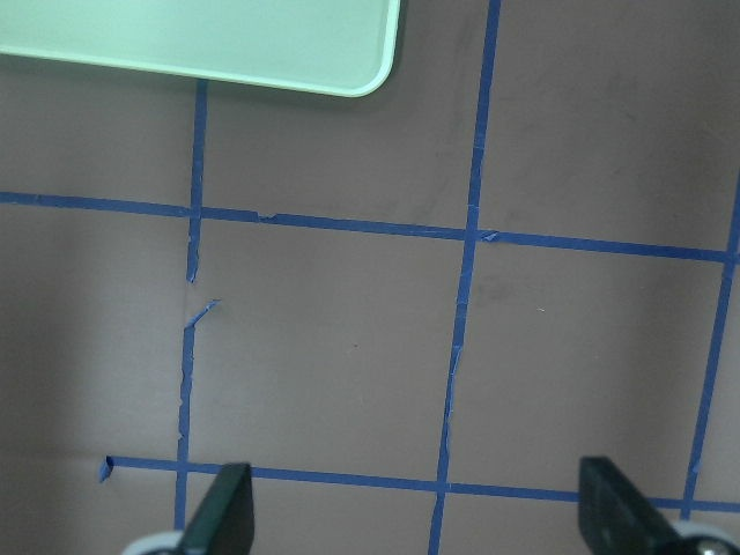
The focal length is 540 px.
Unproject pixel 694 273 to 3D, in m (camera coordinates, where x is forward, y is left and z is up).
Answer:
(0.479, -0.289, 0.005)

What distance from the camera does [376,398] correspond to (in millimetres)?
492

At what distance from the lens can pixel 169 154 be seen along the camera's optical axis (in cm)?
46.3

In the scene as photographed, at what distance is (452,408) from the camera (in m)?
0.494

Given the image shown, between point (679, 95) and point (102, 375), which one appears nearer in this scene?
point (679, 95)

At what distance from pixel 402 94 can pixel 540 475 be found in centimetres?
37.0

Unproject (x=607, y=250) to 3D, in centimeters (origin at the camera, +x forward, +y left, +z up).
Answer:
(47.6, -21.0, 2.6)

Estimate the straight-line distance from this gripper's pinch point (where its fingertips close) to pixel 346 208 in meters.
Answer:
0.334

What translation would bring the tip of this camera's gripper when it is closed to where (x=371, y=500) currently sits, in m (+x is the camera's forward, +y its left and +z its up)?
(0.345, 0.012, -0.150)

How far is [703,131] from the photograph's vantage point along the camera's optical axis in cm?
46.3

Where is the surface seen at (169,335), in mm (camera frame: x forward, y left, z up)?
(484, 182, -51)

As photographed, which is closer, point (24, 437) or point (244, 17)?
point (244, 17)

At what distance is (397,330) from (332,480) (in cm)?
15.6

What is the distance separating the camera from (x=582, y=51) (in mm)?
454

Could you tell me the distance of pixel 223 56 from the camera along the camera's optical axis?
0.452 m

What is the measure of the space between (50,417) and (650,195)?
57.7 cm

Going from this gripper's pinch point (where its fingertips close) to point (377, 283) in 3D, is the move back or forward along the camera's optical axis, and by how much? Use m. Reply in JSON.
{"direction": "forward", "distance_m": 0.318}

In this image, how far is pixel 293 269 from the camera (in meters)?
0.477

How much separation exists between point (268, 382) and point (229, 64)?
279 millimetres

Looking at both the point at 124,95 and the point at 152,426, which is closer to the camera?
the point at 124,95

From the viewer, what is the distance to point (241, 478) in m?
0.136

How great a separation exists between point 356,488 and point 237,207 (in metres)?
0.281

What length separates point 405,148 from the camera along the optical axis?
46.4 centimetres

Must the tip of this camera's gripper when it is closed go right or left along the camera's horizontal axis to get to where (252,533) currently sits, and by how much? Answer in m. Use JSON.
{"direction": "left", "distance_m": 0.045}

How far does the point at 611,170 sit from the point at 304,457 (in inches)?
14.84
